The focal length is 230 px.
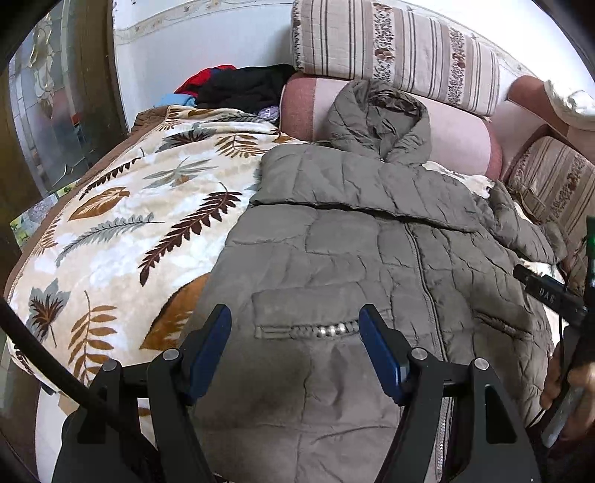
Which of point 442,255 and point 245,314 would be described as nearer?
point 245,314

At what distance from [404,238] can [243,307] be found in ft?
0.80

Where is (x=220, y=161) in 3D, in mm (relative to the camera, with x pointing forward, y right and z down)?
(484, -174, -201)

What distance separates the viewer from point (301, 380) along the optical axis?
0.18 metres

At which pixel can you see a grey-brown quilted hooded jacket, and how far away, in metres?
(353, 253), 0.278 metres

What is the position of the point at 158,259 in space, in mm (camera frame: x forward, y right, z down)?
(280, -193, 16)

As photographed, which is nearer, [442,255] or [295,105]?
[442,255]

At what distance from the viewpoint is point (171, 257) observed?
0.29 metres

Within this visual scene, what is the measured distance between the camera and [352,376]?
0.18 m

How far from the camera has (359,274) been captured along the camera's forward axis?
25.4 cm

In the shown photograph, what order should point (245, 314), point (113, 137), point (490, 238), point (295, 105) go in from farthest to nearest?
point (113, 137), point (295, 105), point (490, 238), point (245, 314)

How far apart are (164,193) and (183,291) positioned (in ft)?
0.77

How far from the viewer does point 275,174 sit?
34.7 centimetres

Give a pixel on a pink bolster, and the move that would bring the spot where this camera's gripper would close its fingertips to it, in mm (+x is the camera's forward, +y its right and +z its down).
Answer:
(457, 138), offset (411, 523, -393)

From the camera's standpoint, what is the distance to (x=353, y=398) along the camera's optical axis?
0.531ft

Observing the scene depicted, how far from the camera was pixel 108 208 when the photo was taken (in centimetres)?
35.4

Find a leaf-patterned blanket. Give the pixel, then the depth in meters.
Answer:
[122,223], 0.329 meters

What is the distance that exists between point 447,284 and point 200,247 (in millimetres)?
343

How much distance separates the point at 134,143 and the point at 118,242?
19.00 inches

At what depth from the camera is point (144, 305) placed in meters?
0.23
